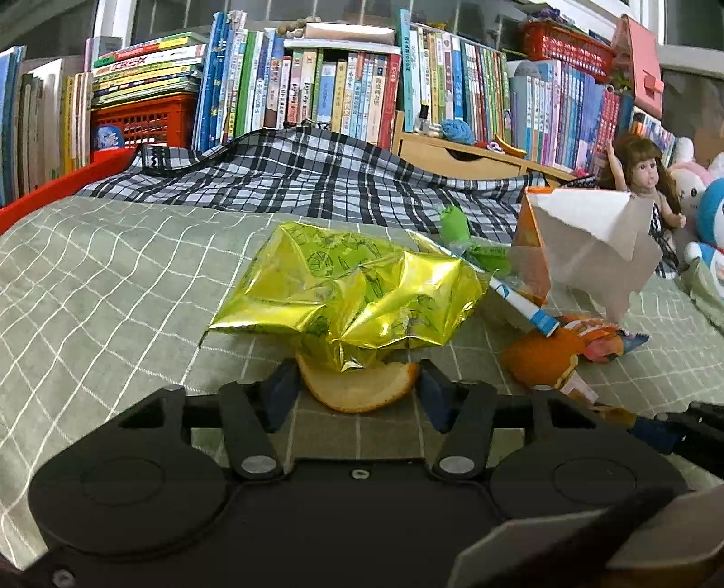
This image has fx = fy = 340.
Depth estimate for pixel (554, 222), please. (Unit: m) around 0.214 m
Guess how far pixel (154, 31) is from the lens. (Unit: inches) around 24.2 in
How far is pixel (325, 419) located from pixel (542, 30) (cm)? around 78.9 cm
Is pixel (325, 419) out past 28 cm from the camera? no
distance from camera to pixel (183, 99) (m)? around 0.448 m
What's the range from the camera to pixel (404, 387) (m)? around 0.151 m
